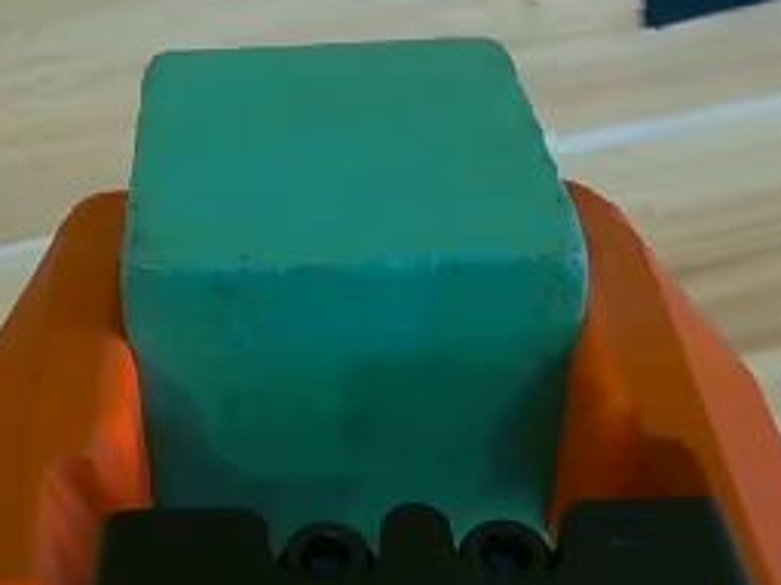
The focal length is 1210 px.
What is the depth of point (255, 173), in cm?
11.7
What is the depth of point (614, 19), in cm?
28.2
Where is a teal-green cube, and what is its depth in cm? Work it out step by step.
Pixel: (356, 267)
Edges: (127, 302), (586, 278)
Span in the image = sqrt((586 - 127)**2 + (302 - 278)**2) = 460 px
True span ~ 4.1 cm
Depth = focal length * true span / span in the image = 1210 * 4.1 / 460 = 10.8 cm
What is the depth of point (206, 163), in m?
0.119
